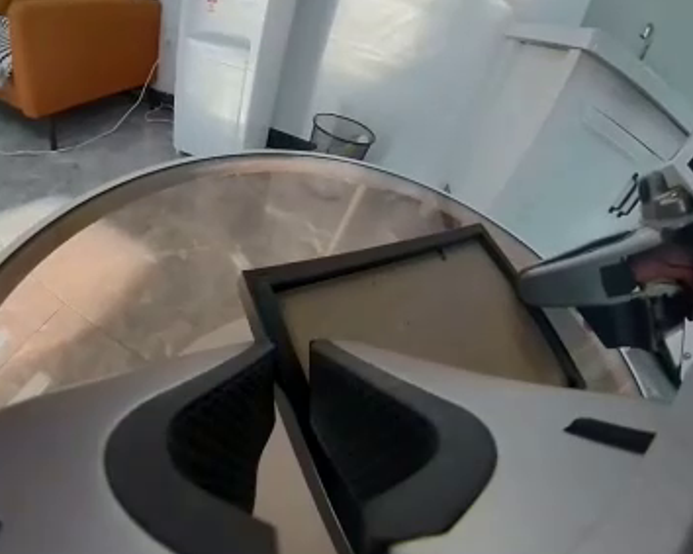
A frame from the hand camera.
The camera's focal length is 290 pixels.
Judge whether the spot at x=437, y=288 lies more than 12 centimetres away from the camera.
Yes
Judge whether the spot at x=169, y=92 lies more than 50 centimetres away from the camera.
Yes
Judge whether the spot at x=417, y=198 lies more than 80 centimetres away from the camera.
No
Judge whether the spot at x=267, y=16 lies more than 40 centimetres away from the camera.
Yes
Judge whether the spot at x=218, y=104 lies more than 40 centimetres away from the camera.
Yes
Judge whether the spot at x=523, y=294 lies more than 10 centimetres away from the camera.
Yes
